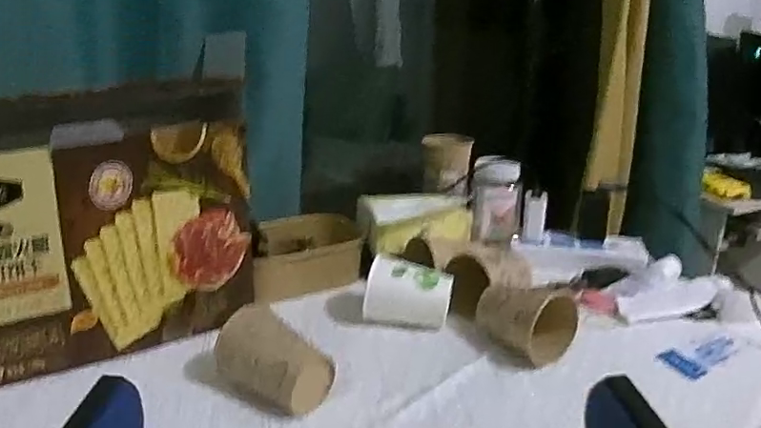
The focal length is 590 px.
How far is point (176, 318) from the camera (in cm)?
58.2
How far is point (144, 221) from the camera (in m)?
0.535
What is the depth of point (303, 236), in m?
0.794
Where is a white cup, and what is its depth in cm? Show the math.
Position in the image: (407, 293)
Edges: (366, 286), (449, 300)
Size in the image = sqrt((449 - 366)^2 + (300 - 286)^2) = 84 px
Real size: about 8.8 cm
Depth = focal length * real size / size in the image = 590 * 8.8 / 84 = 61.8 cm
